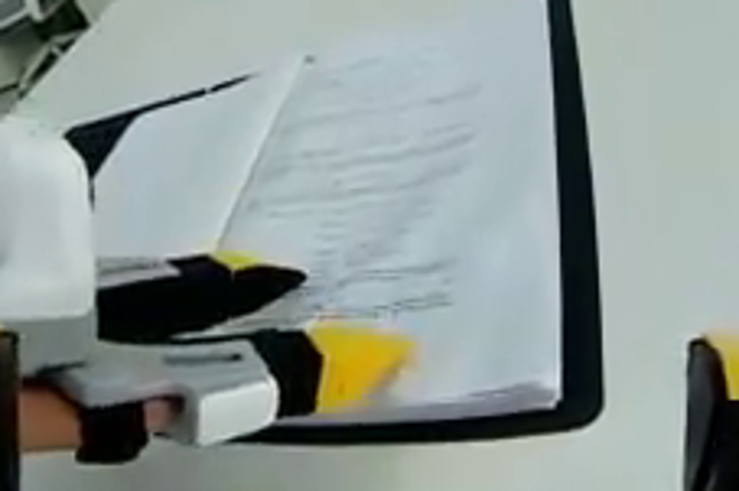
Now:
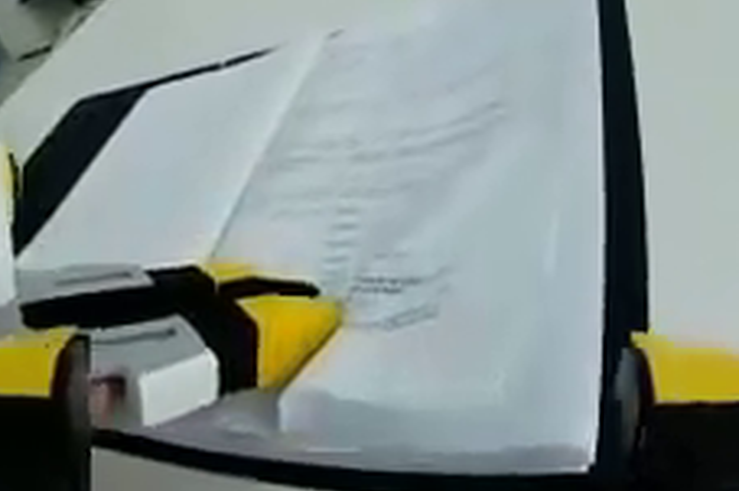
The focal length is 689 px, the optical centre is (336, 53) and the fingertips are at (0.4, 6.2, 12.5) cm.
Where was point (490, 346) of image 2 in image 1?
[465, 321]
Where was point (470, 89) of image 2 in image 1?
[437, 104]
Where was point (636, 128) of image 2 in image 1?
[585, 135]
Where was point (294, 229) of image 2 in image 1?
[286, 227]
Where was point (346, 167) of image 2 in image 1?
[328, 174]
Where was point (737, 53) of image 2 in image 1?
[674, 63]
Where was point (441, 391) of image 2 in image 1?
[426, 361]
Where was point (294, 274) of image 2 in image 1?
[290, 264]
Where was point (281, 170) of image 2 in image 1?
[270, 179]
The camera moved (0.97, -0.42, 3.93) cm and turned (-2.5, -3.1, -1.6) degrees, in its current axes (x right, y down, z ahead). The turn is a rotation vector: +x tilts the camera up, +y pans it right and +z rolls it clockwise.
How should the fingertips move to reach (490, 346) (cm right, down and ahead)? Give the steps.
Match in image 1: (465, 321)
Lens distortion: too large to triangulate
Depth ≈ 21.1 cm
Right of the camera ≈ 5.1 cm
Down from the camera ≈ 9.8 cm
From the fingertips = (right, down, depth) - fingertips = (5.1, 9.8, 21.1) - (0.4, 6.2, 12.5) = (4.7, 3.6, 8.6) cm
Between the fingers? no
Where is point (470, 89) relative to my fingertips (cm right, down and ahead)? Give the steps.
Match in image 1: (437, 104)
Lens distortion: small
Without the rotation = (437, 104) rotated by (2.5, 3.1, 1.6) degrees = (474, 78)
Parallax in y = 78 - 89 = -11 px
Pixels from centre = 78 - 53 = 25 px
Depth = (focal length × move down - pixels from centre × move ahead) / parallax = (689 × (-0.42) - 25 × 3.93) / (-11) = (-289.38 - 98.25) / (-11) = -387.63 / (-11) = 35.2 cm
Right of the camera = (x - centre x) × depth / focal length = (470 - 336) × 35.2 / 689 = 6.8 cm
Down from the camera = (y - centre y) × depth / focal length = (89 - 53) × 35.2 / 689 = 1.8 cm
From the fingertips = (right, down, depth) - fingertips = (6.8, 1.8, 35.2) - (0.4, 6.2, 12.5) = (6.4, -4.4, 22.7) cm
Between the fingers? no
